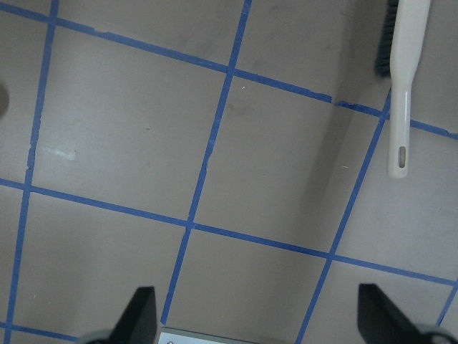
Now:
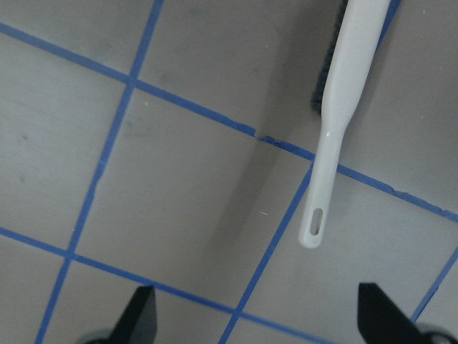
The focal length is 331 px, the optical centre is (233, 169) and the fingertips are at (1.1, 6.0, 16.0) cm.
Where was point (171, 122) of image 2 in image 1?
[264, 100]
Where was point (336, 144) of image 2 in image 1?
[407, 94]
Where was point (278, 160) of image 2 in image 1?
[352, 120]
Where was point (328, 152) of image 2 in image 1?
[402, 101]
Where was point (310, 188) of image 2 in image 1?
[392, 131]
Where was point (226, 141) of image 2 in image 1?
[309, 110]
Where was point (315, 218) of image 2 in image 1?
[401, 155]
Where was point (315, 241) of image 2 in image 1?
[404, 172]
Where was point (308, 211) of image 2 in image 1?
[393, 150]
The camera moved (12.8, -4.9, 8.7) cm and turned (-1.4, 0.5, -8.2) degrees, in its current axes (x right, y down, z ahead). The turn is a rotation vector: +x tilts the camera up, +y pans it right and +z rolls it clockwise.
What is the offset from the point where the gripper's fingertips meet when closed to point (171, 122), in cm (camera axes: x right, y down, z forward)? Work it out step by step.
In image 1: (264, 100)
Lens distortion: small
Corrected for the turn = (264, 100) rotated by (1.4, -0.5, 8.2) degrees = (271, 97)
Disparity in x = 271 - 171 = 100 px
Pixels from centre = 271 - 233 = 38 px
Depth = (focal length * move right - pixels from centre * move ahead) / disparity = (331 * 12.8 - 38 * 8.7) / 100 = (4236.8 - 330.6) / 100 = 3906.2 / 100 = 39.1 cm
Right of the camera = (x - centre x) * depth / focal length = (171 - 233) * 39.1 / 331 = -7.3 cm
Down from the camera = (y - centre y) * depth / focal length = (122 - 169) * 39.1 / 331 = -5.6 cm
From the fingertips = (right, down, depth) - fingertips = (-7.3, -5.6, 39.1) - (1.1, 6.0, 16.0) = (-8.4, -11.6, 23.1) cm
Between the fingers? no
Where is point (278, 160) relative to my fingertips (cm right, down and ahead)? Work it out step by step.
In image 1: (352, 120)
Lens distortion: small
Corrected for the turn = (352, 120) rotated by (1.4, -0.5, 8.2) degrees = (355, 129)
Disparity in x = 355 - 278 = 77 px
Pixels from centre = 355 - 233 = 122 px
Depth = (focal length * move right - pixels from centre * move ahead) / disparity = (331 * 12.8 - 122 * 8.7) / 77 = (4236.8 - 1061.4) / 77 = 3175.4 / 77 = 41.2 cm
Right of the camera = (x - centre x) * depth / focal length = (278 - 233) * 41.2 / 331 = 5.6 cm
Down from the camera = (y - centre y) * depth / focal length = (160 - 169) * 41.2 / 331 = -1.1 cm
From the fingertips = (right, down, depth) - fingertips = (5.6, -1.1, 41.2) - (1.1, 6.0, 16.0) = (4.5, -7.1, 25.2) cm
Between the fingers? no
